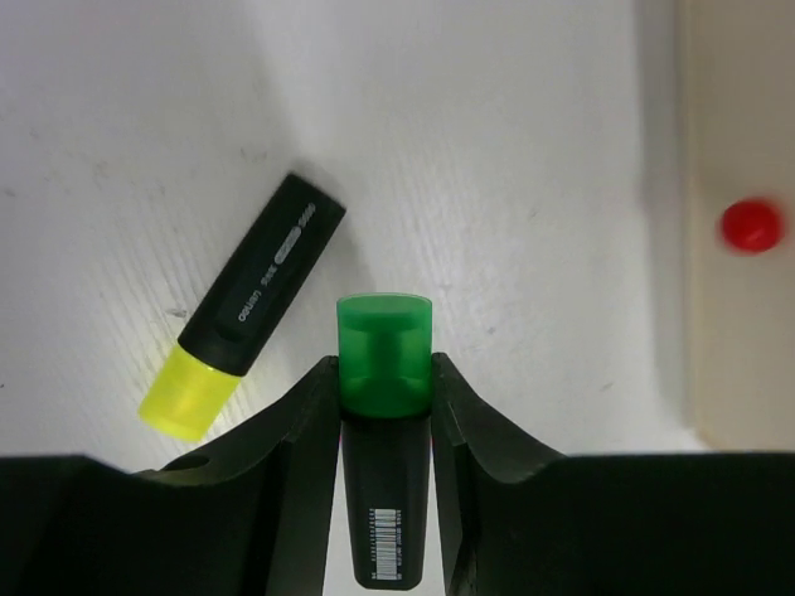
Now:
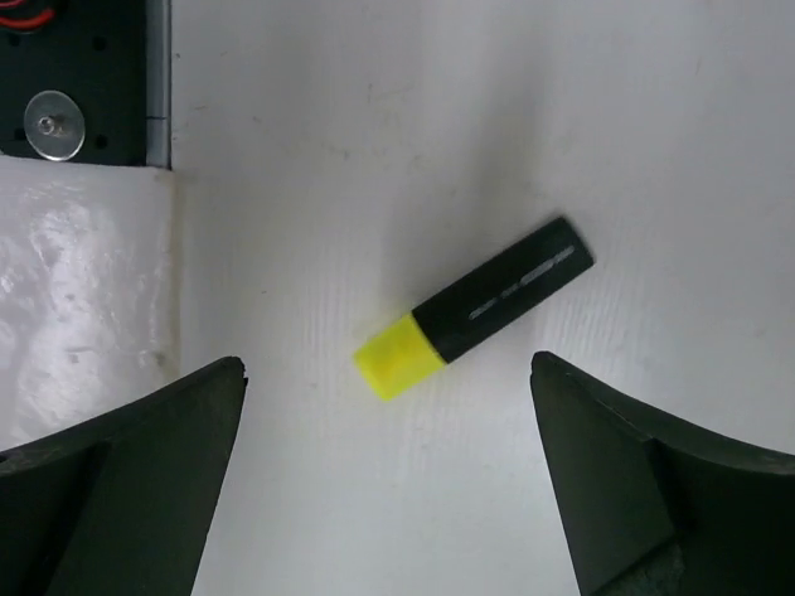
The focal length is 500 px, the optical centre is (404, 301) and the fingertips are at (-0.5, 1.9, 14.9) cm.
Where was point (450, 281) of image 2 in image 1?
[206, 287]
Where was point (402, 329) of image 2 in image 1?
[176, 363]
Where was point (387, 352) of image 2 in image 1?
[172, 393]
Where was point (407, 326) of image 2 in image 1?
[180, 359]
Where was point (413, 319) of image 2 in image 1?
[182, 349]
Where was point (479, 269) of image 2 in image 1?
[231, 261]
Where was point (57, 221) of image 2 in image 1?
out of view
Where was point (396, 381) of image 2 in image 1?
[199, 414]
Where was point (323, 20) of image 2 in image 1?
out of view
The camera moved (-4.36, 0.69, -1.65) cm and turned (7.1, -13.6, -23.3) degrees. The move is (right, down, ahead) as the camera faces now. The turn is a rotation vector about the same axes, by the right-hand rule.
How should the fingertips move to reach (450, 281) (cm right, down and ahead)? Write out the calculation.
Same point in image 1: (206, 287)
Lens distortion: small
Without the rotation = (206, 287) rotated by (-7.1, 13.6, 23.3) degrees = (339, 297)
Shift in x = 339 - 450 = -111 px
Pixels from centre = 339 - 404 = -65 px
Depth = (focal length * move right - pixels from centre * move ahead) / shift = (500 * (-4.36) - (-65) * (-1.65)) / (-111) = (-2180 - 107.25) / (-111) = -2287.25 / (-111) = 20.6 cm
Right of the camera = (x - centre x) * depth / focal length = (450 - 404) * 20.6 / 500 = 1.9 cm
Down from the camera = (y - centre y) * depth / focal length = (281 - 301) * 20.6 / 500 = -0.8 cm
Offset = (right, down, depth) - fingertips = (1.9, -0.8, 20.6) - (-0.5, 1.9, 14.9) = (2.4, -2.7, 5.7) cm
Between the fingers? no
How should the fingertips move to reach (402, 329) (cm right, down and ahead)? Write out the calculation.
Same point in image 1: (176, 363)
Lens distortion: small
Without the rotation = (176, 363) rotated by (-7.1, 13.6, 23.3) degrees = (286, 351)
Shift in x = 286 - 402 = -116 px
Pixels from centre = 286 - 404 = -118 px
Depth = (focal length * move right - pixels from centre * move ahead) / shift = (500 * (-4.36) - (-118) * (-1.65)) / (-116) = (-2180 - 194.7) / (-116) = -2374.7 / (-116) = 20.5 cm
Right of the camera = (x - centre x) * depth / focal length = (402 - 404) * 20.5 / 500 = -0.1 cm
Down from the camera = (y - centre y) * depth / focal length = (329 - 301) * 20.5 / 500 = 1.1 cm
Offset = (right, down, depth) - fingertips = (-0.1, 1.1, 20.5) - (-0.5, 1.9, 14.9) = (0.4, -0.8, 5.6) cm
Between the fingers? no
